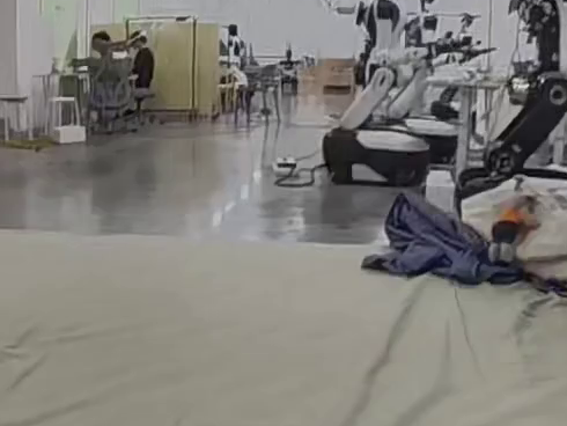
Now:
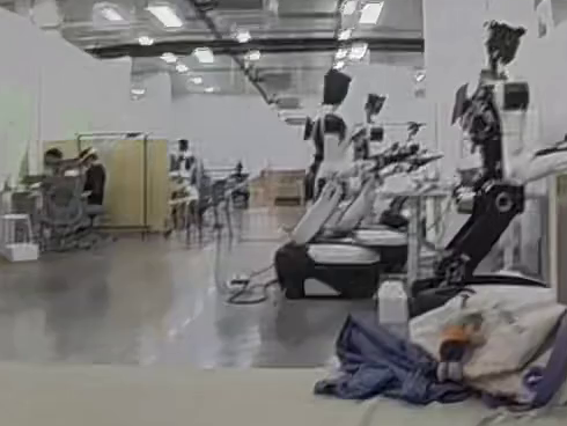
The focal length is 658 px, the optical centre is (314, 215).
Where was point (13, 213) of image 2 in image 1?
[60, 96]
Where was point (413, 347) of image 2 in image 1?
[464, 227]
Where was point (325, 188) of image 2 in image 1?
[376, 74]
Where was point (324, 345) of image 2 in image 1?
[372, 225]
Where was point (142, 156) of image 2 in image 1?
[191, 41]
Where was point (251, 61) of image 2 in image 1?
out of view
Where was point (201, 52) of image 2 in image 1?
out of view
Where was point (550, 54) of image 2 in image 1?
out of view
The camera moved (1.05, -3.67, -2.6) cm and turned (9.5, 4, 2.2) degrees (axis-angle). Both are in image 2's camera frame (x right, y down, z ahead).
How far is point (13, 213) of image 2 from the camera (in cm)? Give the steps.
Same point in image 1: (60, 96)
Lens distortion: too large to triangulate
Estimated depth: about 670.0 cm
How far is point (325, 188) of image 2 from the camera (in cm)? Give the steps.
Same point in image 1: (376, 74)
Lens distortion: small
With the camera's turn undone = (376, 74) rotated by (-9.5, -4, -2.2) degrees = (326, 184)
Disparity in y = 184 - 188 = -4 px, too small to triangulate
Estimated depth: about 458.2 cm
